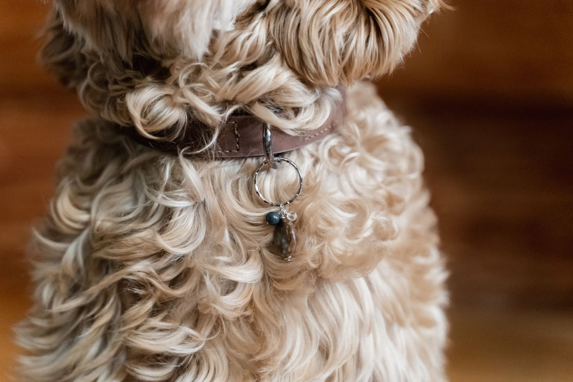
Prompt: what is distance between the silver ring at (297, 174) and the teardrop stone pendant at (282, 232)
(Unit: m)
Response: Close to 0.033m.

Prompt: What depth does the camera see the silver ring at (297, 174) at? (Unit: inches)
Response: It's about 18.9in away.

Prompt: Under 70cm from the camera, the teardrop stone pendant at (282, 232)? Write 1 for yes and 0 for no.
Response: 1

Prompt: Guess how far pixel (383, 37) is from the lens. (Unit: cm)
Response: Somewhere near 46.5cm.

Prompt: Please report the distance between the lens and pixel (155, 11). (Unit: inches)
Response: I'd say 16.8in.

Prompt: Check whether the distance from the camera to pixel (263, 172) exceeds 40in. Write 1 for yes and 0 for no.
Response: 0

